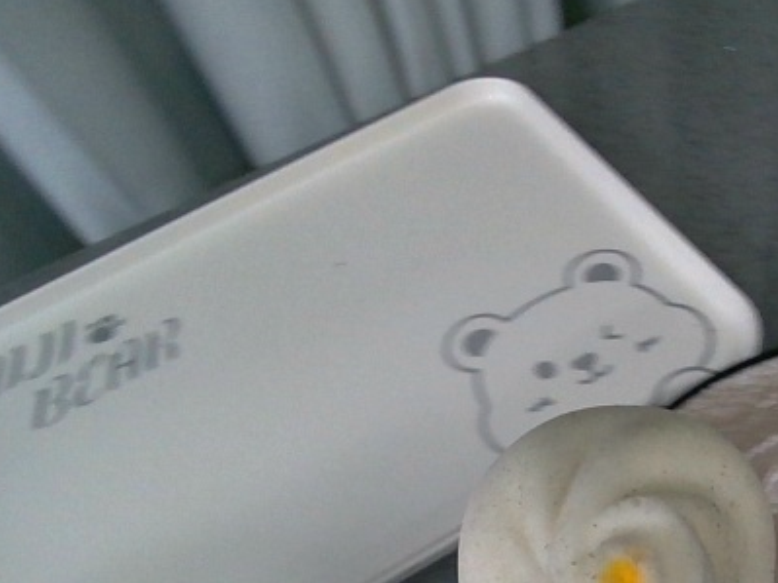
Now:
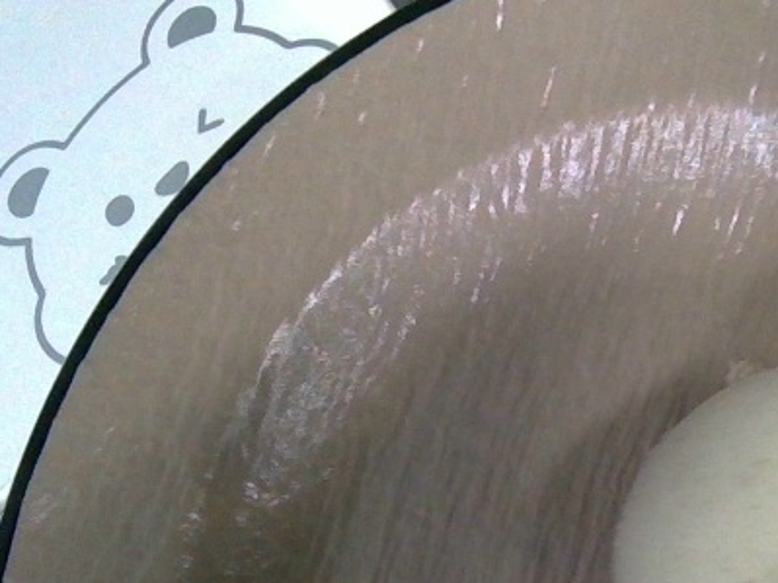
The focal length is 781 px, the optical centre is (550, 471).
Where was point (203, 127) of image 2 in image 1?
[607, 336]
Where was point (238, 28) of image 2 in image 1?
[634, 284]
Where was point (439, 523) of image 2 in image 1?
out of view
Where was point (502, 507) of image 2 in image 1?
out of view
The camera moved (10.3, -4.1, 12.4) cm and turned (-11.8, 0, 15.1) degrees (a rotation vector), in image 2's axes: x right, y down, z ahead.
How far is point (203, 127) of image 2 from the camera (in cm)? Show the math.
Match in image 1: (607, 336)
Lens distortion: small
Corrected for the turn = (607, 336) rotated by (11.8, 0, -15.1) degrees = (549, 152)
Shift in x = 549 - 203 = 346 px
Pixels from centre = 549 - 550 = -1 px
Depth = (focal length * move right - pixels from centre * move ahead) / shift = (781 * 10.3 - (-1) * 12.4) / 346 = (8044.3 - (-12.4)) / 346 = 8056.7 / 346 = 23.3 cm
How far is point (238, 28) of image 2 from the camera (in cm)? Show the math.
Match in image 1: (634, 284)
Lens distortion: small
Corrected for the turn = (634, 284) rotated by (11.8, 0, -15.1) degrees = (563, 87)
Shift in x = 563 - 238 = 325 px
Pixels from centre = 563 - 550 = 13 px
Depth = (focal length * move right - pixels from centre * move ahead) / shift = (781 * 10.3 - 13 * 12.4) / 325 = (8044.3 - 161.2) / 325 = 7883.1 / 325 = 24.3 cm
